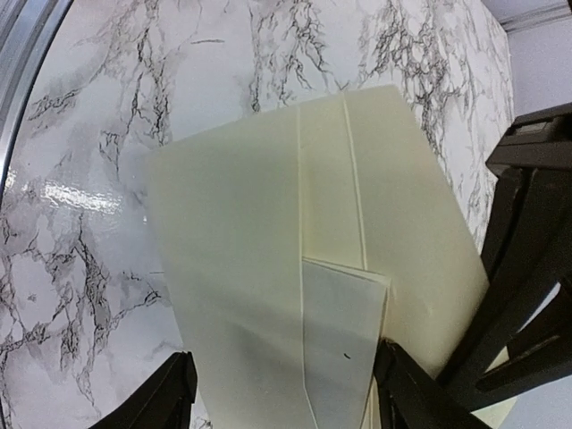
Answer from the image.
Question: I need the actual distance from point (147, 134) to point (382, 279), not the on-screen one.
Answer: 7.5 inches

Question: How far apart are point (161, 227) and point (91, 128) in real space, point to point?
Answer: 3.5 inches

Question: camera to point (373, 230) distance pls
Answer: 3.2 inches

Question: Tell me how far into the scene point (147, 134) sits, measured from the camera.
Answer: 8.1 inches

Question: Need depth of point (178, 344) from the camera.
Answer: 8.8 inches

Question: Give me the depth of point (382, 279).
Answer: 3.2 inches

Question: Estimate how far point (373, 230) lies from point (368, 318) in the physical scene.
Answer: 1.1 inches

Question: Could you estimate how far point (161, 227) is from the camera?
Answer: 8.3 inches

